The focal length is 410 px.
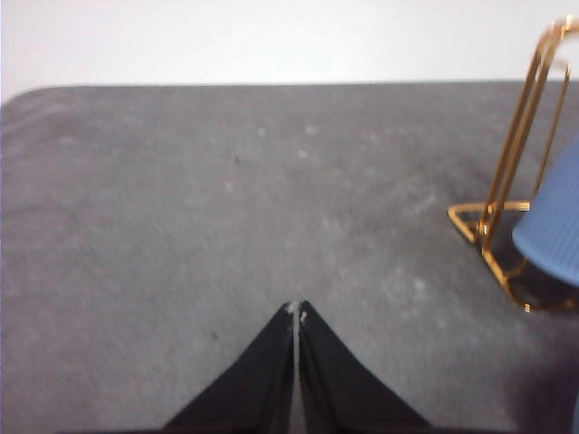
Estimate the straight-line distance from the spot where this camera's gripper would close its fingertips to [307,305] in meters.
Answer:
0.005

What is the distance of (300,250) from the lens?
335 mm

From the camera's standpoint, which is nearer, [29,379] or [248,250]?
[29,379]

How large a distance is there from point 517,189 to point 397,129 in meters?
0.175

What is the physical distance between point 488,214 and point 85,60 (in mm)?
624

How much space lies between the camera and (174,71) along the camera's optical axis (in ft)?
2.188

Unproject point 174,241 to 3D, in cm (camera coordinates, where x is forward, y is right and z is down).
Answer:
(34.1, -10.1, 2.0)

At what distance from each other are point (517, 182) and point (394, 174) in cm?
12.7

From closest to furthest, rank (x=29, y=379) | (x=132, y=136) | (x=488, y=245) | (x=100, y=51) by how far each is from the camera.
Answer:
(x=29, y=379) → (x=488, y=245) → (x=132, y=136) → (x=100, y=51)

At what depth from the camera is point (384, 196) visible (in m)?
0.405

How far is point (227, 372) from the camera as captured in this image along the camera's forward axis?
8.5cm

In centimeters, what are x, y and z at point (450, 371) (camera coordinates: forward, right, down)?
(24.7, 9.2, 9.2)

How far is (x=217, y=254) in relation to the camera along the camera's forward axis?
0.329 meters

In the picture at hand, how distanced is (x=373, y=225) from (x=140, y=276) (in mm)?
197

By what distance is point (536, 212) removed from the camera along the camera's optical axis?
263mm

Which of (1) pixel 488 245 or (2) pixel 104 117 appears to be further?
(2) pixel 104 117

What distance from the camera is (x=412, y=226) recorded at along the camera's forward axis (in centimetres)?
36.6

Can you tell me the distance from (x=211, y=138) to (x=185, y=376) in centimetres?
33.2

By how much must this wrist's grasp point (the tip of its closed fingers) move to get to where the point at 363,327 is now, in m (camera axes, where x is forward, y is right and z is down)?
(0.149, 0.043, 0.043)

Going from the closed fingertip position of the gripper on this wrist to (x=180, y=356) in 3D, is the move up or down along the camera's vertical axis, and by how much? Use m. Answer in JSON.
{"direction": "down", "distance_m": 0.055}

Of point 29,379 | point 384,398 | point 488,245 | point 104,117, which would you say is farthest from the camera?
point 104,117

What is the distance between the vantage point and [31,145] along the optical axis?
48.6 cm

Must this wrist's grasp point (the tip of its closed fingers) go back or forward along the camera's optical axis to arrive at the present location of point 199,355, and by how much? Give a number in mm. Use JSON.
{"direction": "forward", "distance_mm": 129}

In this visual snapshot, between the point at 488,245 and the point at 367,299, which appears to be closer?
the point at 367,299

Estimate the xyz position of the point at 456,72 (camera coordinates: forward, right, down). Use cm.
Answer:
(71.5, 27.7, -25.1)

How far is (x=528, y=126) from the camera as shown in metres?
0.278

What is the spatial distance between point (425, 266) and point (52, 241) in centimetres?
30.2
